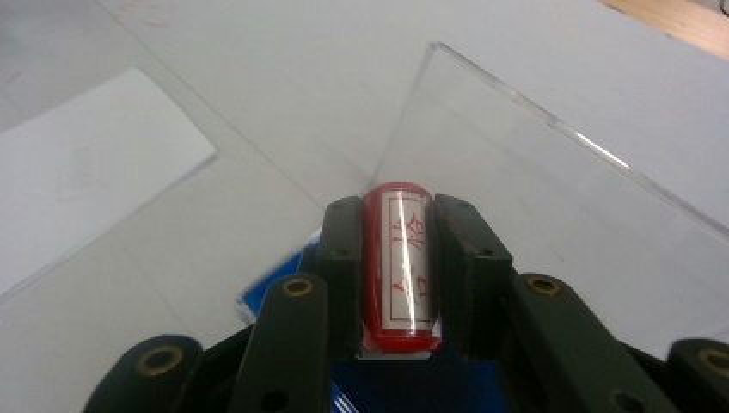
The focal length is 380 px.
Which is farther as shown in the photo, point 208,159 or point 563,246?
point 208,159

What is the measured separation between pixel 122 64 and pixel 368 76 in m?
0.177

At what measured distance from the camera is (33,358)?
0.172 metres

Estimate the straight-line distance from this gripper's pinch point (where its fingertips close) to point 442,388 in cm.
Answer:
8.7

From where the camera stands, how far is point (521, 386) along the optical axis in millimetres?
66

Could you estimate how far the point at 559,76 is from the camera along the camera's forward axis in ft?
0.892

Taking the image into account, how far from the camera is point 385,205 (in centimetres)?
9.4

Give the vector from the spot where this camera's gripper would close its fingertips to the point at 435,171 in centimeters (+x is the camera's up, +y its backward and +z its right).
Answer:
(2.8, -11.6, 3.5)

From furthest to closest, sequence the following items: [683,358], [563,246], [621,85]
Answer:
[621,85]
[563,246]
[683,358]

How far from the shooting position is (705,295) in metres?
0.196

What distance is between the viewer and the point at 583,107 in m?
0.257

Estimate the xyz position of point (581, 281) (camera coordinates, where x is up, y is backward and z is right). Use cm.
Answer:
(-4.0, -19.7, 11.6)

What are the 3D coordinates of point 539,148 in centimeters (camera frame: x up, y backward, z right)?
(3.6, -23.8, 11.2)

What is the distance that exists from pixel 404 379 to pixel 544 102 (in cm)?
20.7

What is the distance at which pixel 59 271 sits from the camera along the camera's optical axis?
0.630ft

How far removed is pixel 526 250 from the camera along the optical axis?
0.204m

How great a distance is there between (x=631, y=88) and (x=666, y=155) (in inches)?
2.36

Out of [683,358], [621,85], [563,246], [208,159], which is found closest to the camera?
[683,358]

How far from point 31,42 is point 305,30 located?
202mm

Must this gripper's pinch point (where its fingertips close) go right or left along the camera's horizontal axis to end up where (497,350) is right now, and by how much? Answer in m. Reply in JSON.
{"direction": "right", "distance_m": 0.018}

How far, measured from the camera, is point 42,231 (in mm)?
203

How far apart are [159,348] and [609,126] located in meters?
0.286

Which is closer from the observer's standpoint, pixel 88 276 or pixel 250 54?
pixel 88 276

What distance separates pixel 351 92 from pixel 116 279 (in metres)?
0.180

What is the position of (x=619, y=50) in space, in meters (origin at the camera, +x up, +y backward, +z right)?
(0.121, -0.288, 0.199)

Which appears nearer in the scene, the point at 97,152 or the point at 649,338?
the point at 649,338

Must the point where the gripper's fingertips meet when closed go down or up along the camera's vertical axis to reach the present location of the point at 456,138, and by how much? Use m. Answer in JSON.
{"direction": "up", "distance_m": 0.050}
